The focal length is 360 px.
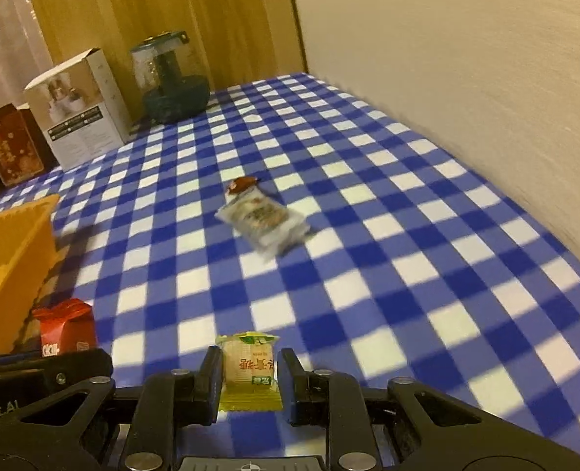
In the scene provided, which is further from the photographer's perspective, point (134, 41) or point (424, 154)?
point (134, 41)

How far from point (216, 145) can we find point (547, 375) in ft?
1.567

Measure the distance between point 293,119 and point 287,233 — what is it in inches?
11.71

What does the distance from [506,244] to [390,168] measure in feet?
0.513

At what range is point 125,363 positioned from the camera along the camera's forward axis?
0.229m

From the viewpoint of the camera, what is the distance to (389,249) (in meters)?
0.283

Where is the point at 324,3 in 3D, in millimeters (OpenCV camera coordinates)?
(71, -409, 546)

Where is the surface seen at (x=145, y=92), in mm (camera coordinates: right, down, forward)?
(-256, -268, 595)

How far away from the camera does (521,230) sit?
27.2 centimetres

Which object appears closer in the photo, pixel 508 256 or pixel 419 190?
pixel 508 256

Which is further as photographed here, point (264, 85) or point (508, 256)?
point (264, 85)

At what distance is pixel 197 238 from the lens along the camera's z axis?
335mm

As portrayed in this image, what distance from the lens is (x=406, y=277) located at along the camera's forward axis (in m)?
0.256

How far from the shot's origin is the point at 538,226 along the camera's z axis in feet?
0.888

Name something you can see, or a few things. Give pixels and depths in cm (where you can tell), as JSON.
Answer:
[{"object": "tray", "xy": [22, 244]}, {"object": "small yellow snack packet", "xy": [251, 370], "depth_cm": 13.0}, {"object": "red packet", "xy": [68, 329], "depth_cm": 15.2}]

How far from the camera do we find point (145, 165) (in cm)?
50.4

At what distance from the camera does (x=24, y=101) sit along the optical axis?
123.7cm

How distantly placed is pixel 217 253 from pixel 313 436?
0.602ft
